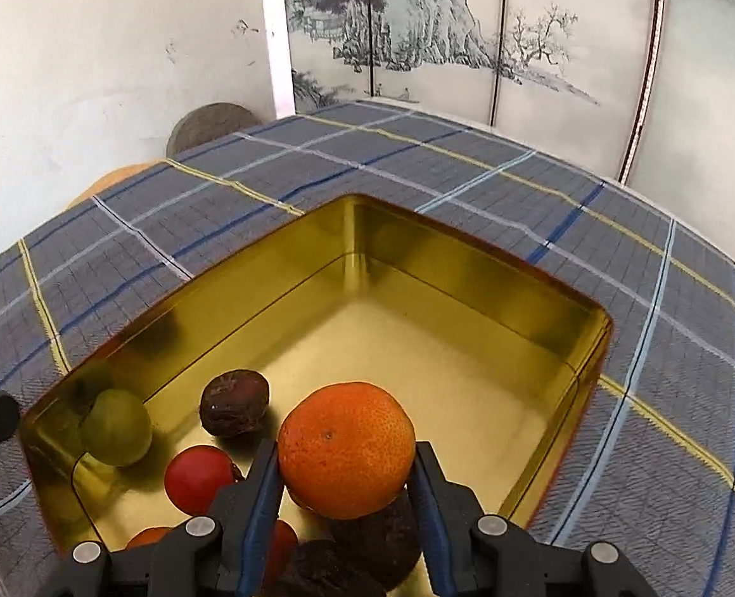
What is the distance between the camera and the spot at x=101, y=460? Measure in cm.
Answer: About 13.8 centimeters.
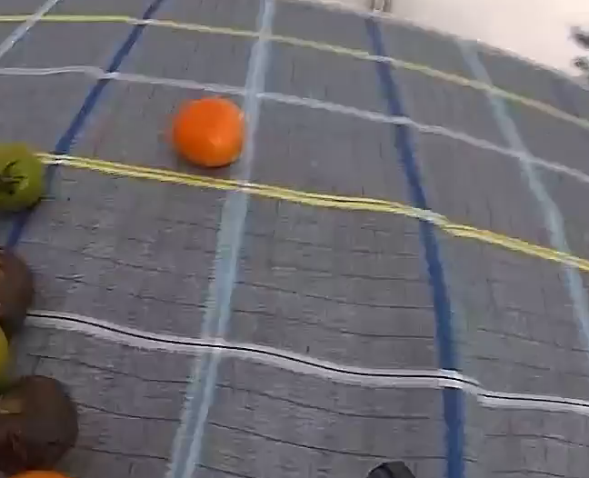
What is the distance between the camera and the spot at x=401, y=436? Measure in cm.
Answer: About 21.2 centimeters.
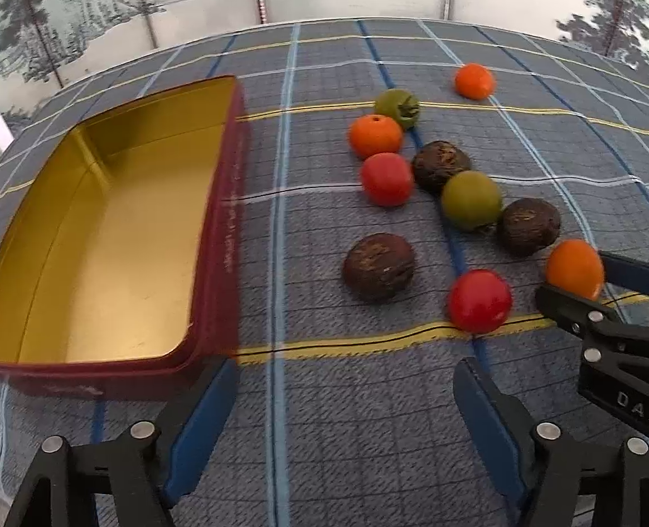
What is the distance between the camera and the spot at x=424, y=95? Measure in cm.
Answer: About 29.3 centimeters.
